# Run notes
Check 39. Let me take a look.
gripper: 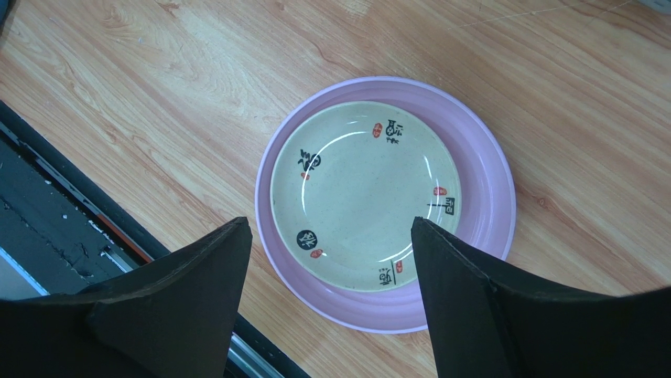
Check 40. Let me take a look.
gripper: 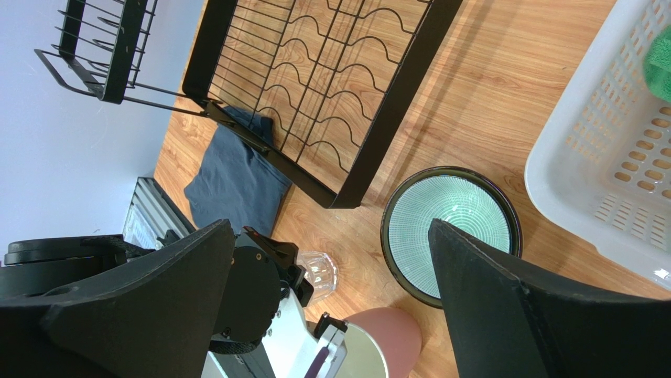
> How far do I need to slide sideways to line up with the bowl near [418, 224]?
Approximately 0.088 meters right.
